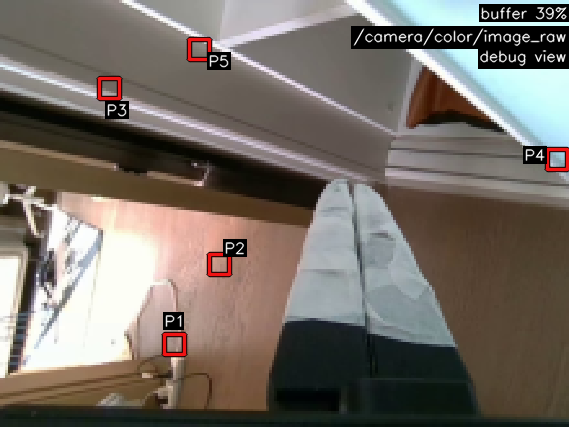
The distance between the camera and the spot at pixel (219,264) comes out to 4.7 feet.
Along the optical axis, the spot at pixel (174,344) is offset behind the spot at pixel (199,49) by 3.5 feet.
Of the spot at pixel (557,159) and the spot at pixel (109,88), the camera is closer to the spot at pixel (557,159).
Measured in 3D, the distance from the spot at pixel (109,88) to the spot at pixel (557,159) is 1.8 feet.
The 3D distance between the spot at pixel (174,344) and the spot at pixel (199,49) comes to 4.5 feet.
